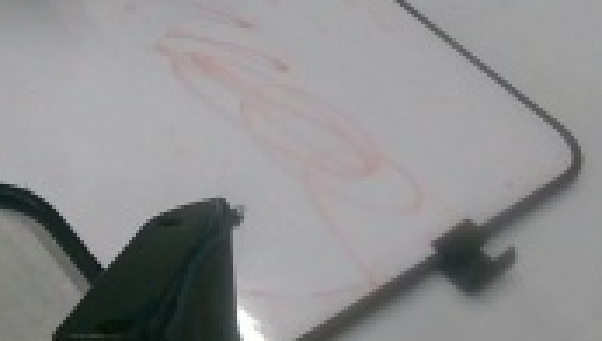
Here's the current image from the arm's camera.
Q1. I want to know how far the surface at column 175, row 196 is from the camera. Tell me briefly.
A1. About 20.3 cm from the camera.

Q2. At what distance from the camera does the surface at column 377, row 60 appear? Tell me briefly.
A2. Looks like 26.3 cm.

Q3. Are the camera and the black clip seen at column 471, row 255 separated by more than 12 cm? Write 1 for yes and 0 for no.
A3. 1

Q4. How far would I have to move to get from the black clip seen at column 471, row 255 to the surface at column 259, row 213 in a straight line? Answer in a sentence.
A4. My estimate is 5.9 cm.

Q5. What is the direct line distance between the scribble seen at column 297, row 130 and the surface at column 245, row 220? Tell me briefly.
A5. Best guess: 4.1 cm.

